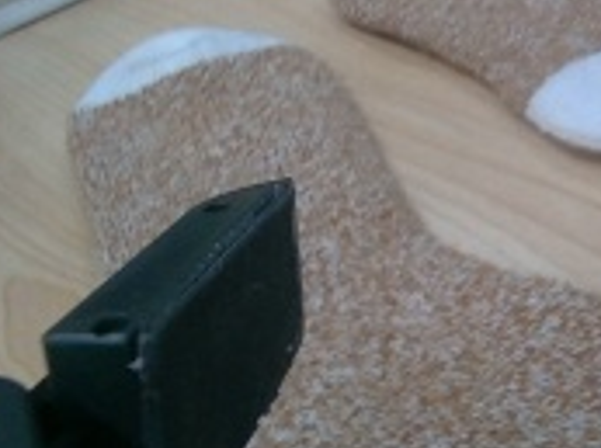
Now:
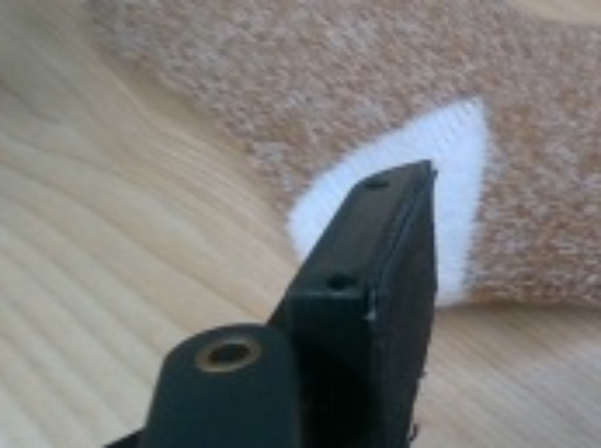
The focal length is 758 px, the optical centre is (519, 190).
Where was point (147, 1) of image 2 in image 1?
out of view
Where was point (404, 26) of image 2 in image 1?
out of view
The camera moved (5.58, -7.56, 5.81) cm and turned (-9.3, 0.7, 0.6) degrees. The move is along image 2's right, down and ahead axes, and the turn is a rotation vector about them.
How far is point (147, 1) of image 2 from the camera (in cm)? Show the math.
Same point in image 1: out of view, so can't triangulate
Depth ≈ 24.1 cm
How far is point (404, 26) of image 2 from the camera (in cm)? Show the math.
Same point in image 1: out of view, so can't triangulate
Depth ≈ 22.1 cm
